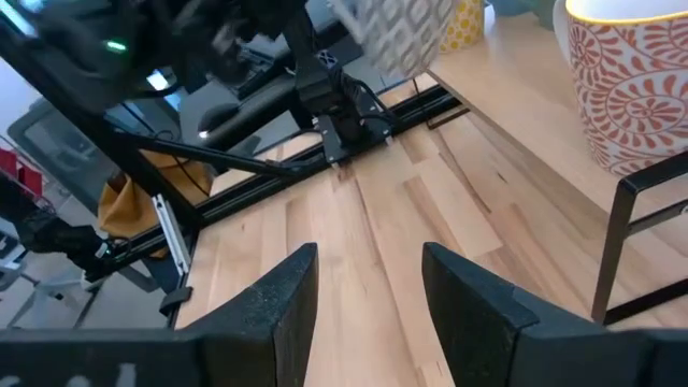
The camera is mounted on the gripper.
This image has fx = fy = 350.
- Suppose both were swapped for identical balls at the same spots. Which ball would appear tinier, the patterned mug at (621, 37) or the yellow-patterned mug at (467, 25)?
- the yellow-patterned mug
- From the middle of the image, which direction, left or right, should a sideways sweep go so that it reaches the border having never met the patterned mug at (621, 37)?
- left
- If a portrait-mode effect kept the foreground crisp and blurred the background, which of the yellow-patterned mug at (467, 25) or the patterned mug at (621, 37) would end up sharper?
- the patterned mug
- To keep clear of the yellow-patterned mug at (467, 25), which way should the gripper head, right or left, from the camera's view?
- left
- Which border of the image, right or left, is nearer to the yellow-patterned mug at (467, 25)?
- right
